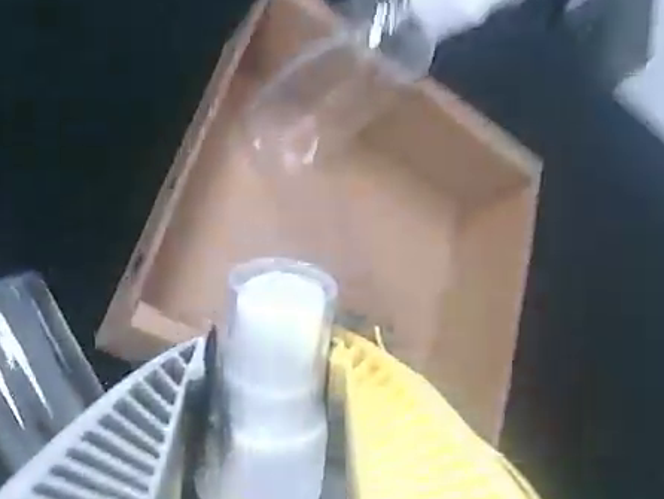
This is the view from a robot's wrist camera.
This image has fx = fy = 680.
(1) Which one is deeper in the image, the point at [396, 242] or the point at [264, 477]?
Solution: the point at [396, 242]
(2) What's the length of the vector from the point at [396, 242] to the point at [509, 157]?
Solution: 2.7 inches
(3) Camera-to-point at [12, 452] range?
Solution: 7.9 inches
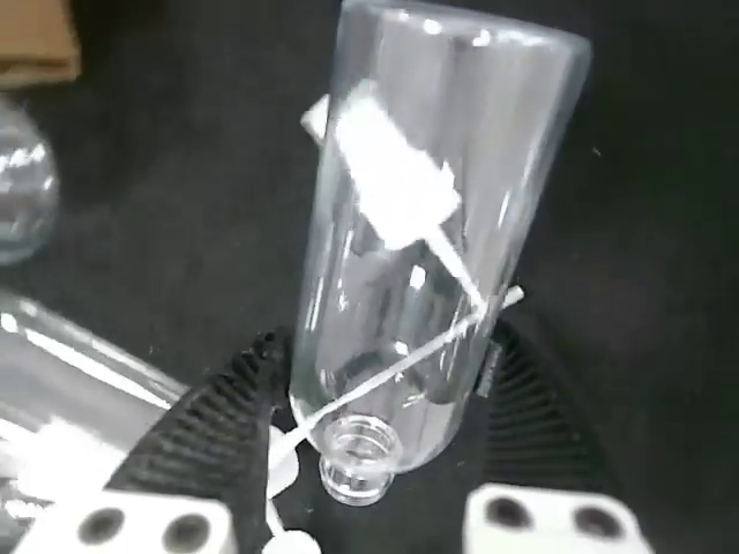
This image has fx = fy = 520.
(4) Which one is deeper in the image, the point at [707, 249] or the point at [644, 506]?
Solution: the point at [644, 506]
(5) What's the length of the vector from the point at [371, 450] to the point at [601, 192]?
Solution: 3.8 inches
(6) Camera-to-point at [286, 253] range?
Solution: 6.3 inches
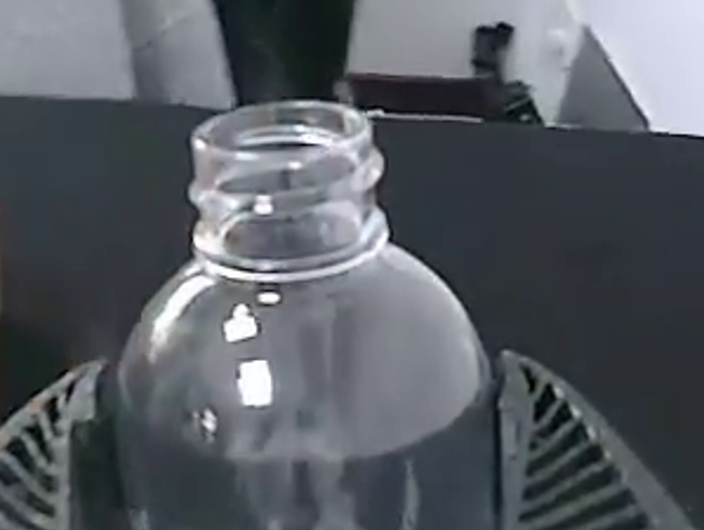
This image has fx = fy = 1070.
(7) Which one is deeper in the image, the point at [41, 521] or the point at [382, 137]?
Solution: the point at [382, 137]
(8) What's the length of the vector from the point at [594, 78] to the point at [356, 27]?
Solution: 16.4 inches
(9) Camera-to-point at [594, 78] range?
Solution: 45.1 inches
